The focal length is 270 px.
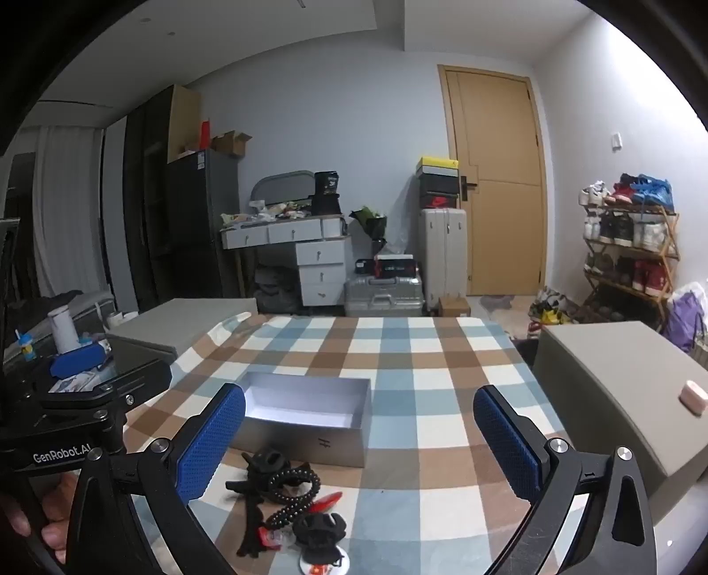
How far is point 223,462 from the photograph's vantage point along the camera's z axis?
26.9 centimetres

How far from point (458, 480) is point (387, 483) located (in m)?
0.077

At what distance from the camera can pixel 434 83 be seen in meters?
1.685

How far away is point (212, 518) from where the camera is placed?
0.187m

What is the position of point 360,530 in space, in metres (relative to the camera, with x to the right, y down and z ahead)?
(0.000, 0.208, 0.192)

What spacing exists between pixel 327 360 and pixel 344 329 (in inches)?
6.11

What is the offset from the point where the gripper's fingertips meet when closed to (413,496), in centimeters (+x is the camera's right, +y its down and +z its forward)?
(5.3, 15.7, 9.7)

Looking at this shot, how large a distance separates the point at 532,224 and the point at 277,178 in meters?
2.244

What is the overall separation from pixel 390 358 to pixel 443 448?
0.242 metres

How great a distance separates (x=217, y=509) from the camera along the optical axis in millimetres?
200

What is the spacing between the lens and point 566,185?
1.614 m

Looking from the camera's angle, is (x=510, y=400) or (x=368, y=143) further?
(x=368, y=143)

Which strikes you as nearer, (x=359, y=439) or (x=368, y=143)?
(x=359, y=439)

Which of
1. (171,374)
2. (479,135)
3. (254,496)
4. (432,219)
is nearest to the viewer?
(171,374)

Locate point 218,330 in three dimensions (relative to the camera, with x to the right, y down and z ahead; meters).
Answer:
(-0.356, 0.058, 0.616)

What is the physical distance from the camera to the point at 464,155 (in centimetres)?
188.7

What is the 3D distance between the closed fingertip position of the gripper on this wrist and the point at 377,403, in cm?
27.8

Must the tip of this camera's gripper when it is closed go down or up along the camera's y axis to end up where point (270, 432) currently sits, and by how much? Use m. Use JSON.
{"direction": "down", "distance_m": 0.102}

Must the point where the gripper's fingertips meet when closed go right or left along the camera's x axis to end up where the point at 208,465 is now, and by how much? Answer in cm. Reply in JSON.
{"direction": "left", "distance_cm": 5.3}

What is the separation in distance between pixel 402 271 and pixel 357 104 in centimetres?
153.7

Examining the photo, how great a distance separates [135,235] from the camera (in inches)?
78.11

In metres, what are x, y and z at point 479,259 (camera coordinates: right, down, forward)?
(1.017, -0.409, 2.157)

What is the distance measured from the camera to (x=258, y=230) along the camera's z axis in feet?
5.935

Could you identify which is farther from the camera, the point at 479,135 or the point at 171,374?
the point at 479,135

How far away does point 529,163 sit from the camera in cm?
180.3

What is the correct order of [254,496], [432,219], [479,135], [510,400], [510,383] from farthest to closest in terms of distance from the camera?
1. [479,135]
2. [432,219]
3. [510,383]
4. [510,400]
5. [254,496]

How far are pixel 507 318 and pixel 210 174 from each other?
2.472 meters
